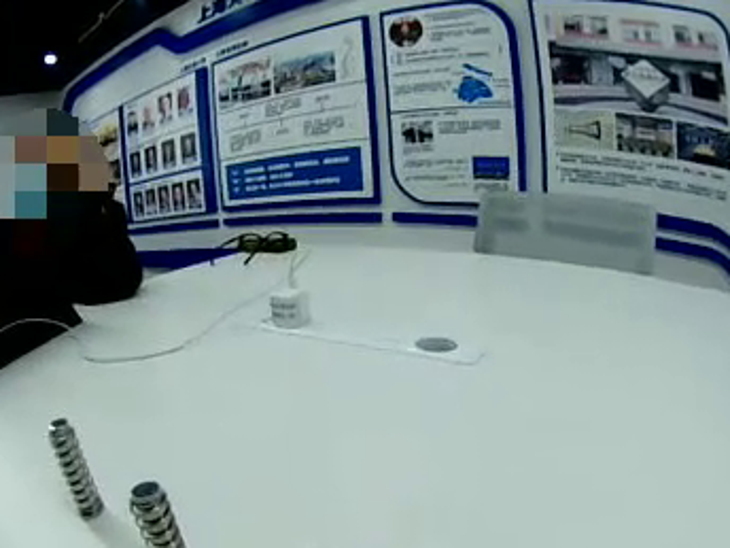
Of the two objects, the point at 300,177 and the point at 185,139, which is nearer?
the point at 300,177

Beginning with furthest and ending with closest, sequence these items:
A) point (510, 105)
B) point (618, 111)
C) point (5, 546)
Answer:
point (510, 105) > point (618, 111) > point (5, 546)

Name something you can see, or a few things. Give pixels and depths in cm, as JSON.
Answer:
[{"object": "person", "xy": [15, 272], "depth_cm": 49.1}]

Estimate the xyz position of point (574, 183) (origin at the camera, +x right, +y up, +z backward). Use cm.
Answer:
(94.7, 45.1, -186.8)

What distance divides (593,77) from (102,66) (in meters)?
3.909

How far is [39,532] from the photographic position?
0.541ft

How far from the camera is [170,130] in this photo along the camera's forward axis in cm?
305.8

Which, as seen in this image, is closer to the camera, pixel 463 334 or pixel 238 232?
pixel 463 334

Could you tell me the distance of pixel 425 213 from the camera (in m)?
2.276

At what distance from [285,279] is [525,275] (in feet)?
1.380

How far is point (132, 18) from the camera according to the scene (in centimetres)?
304.4

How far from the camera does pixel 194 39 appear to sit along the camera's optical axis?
2.768 metres

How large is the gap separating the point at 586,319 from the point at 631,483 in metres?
0.334

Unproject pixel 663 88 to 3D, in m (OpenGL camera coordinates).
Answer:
(1.313, 0.909, -1.547)

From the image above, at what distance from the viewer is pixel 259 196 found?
109.78 inches

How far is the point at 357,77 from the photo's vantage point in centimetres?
227.6

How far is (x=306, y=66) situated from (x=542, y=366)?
2.460 meters

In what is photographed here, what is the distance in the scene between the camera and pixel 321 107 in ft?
7.954
